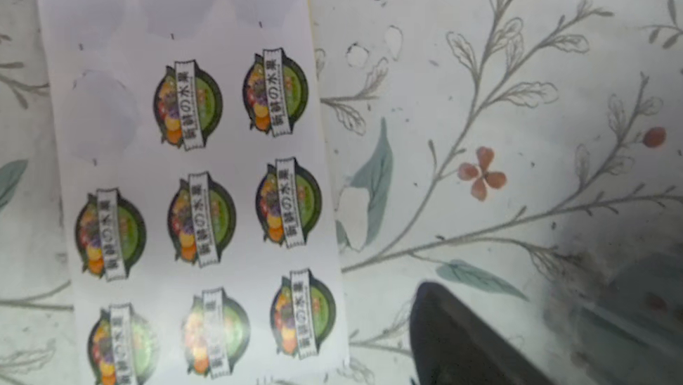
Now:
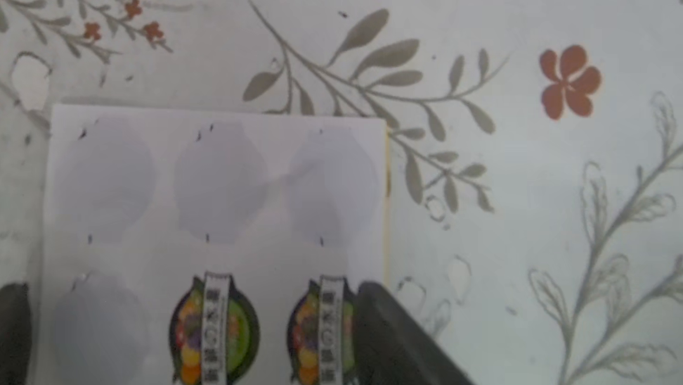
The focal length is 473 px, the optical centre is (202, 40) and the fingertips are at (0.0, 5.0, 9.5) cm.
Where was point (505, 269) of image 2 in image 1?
[429, 33]
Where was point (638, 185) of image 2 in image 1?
out of view
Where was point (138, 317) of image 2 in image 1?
[128, 100]
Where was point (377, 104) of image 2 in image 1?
out of view
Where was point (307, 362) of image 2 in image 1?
[260, 113]
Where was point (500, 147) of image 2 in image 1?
out of view
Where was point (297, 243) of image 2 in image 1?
[242, 28]
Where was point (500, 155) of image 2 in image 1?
out of view
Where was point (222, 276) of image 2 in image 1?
[188, 62]
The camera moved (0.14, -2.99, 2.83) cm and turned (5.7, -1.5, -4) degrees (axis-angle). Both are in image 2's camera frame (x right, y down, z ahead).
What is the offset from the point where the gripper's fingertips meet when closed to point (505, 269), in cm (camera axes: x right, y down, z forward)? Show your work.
In image 1: (429, 33)
Lens distortion: small, but non-square pixels can throw off triangulation
Depth: about 10.0 cm
Right of the camera: about 6.5 cm
Down from the camera: about 4.6 cm
From the fingertips = (right, down, depth) - fingertips = (6.5, 4.6, 10.0) - (0.0, 5.0, 9.5) = (6.5, -0.4, 0.5) cm
Between the fingers? no
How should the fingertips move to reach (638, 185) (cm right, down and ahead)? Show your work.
In image 1: out of view, so can't triangulate
Depth: about 10.3 cm
Right of the camera: about 9.6 cm
Down from the camera: about 3.0 cm
From the fingertips = (right, down, depth) - fingertips = (9.6, 3.0, 10.3) - (0.0, 5.0, 9.5) = (9.6, -2.0, 0.8) cm
Between the fingers? no
